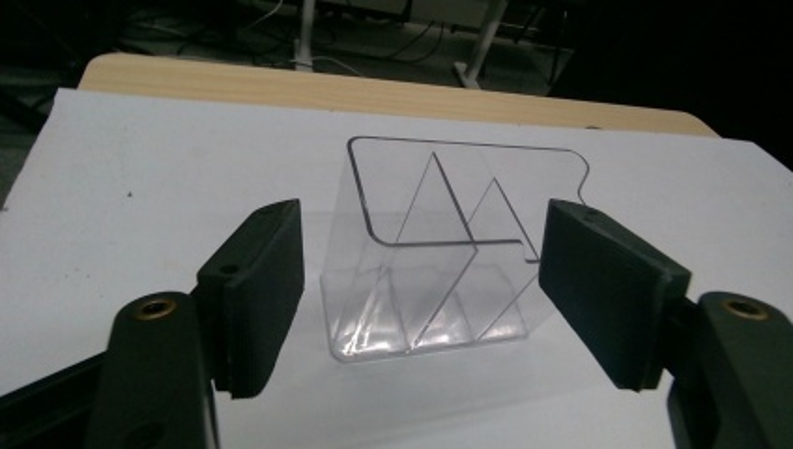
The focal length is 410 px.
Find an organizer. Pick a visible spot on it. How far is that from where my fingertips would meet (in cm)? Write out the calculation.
Where the fingertips would meet: at (431, 251), depth ~ 11.4 cm
Organizer: at (427, 277), depth ~ 16.7 cm
Ahead = object depth - fingertip depth = 16.7 - 11.4 = 5.3 cm
Right of the fingertips ~ 0.3 cm
Down from the fingertips ~ 1.4 cm
Straight-line distance = sqrt(ahead**2 + right**2 + down**2) = sqrt(5.3**2 + 0.3**2 + 1.4**2) = 5.5 cm
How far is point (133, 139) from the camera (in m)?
0.278
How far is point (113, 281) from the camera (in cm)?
21.0
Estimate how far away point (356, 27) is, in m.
1.847
